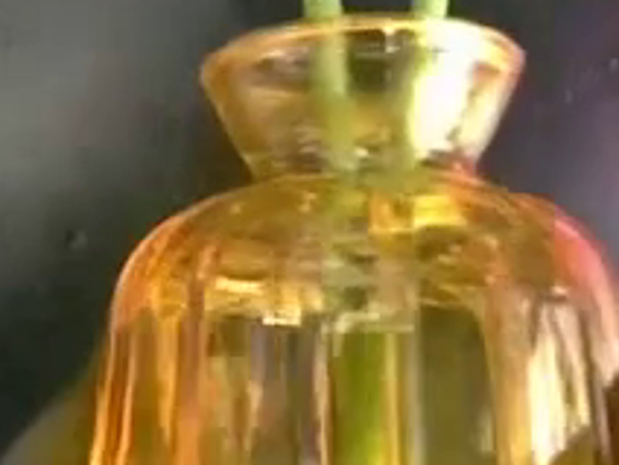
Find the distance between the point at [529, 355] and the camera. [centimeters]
8.4
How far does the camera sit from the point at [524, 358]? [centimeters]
8.4
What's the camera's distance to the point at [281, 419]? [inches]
3.2
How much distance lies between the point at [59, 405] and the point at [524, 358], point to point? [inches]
1.6
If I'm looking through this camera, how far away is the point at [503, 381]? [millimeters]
83
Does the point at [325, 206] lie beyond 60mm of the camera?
Yep.
